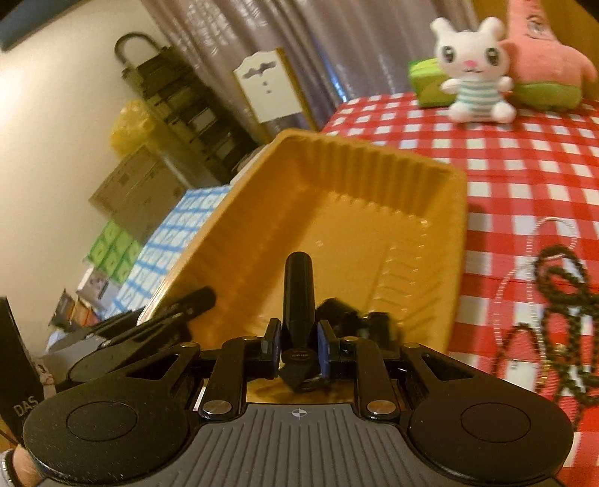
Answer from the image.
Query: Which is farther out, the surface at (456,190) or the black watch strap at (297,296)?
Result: The surface at (456,190).
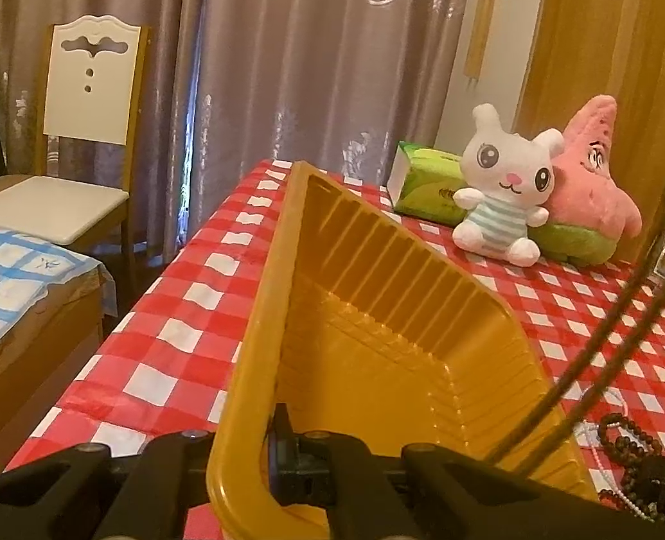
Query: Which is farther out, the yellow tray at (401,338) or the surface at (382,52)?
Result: The surface at (382,52).
